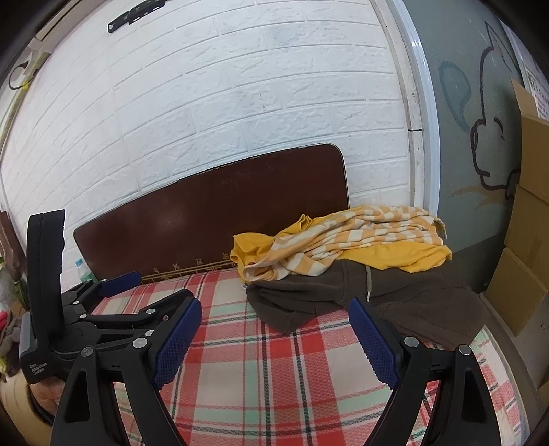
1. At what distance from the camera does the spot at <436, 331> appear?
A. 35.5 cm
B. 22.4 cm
B
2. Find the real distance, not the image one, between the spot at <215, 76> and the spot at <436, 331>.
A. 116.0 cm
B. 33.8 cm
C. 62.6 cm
C
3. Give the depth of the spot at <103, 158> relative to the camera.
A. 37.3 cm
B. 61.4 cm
A
